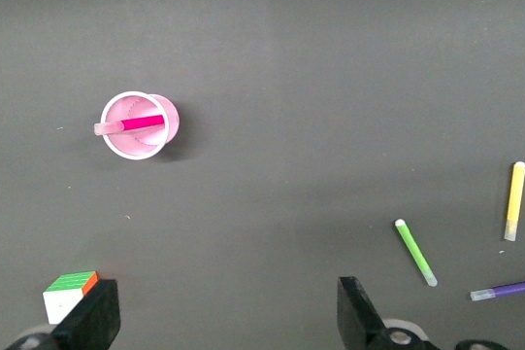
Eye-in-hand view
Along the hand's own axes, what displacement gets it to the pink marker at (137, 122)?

left 151 millimetres, then up 83 millimetres, then forward 365 millimetres

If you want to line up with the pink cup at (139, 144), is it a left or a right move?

left

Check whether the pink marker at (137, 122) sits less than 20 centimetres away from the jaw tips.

nope

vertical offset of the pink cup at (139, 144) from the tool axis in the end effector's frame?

up 51 millimetres

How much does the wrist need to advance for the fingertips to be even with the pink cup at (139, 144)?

413 millimetres

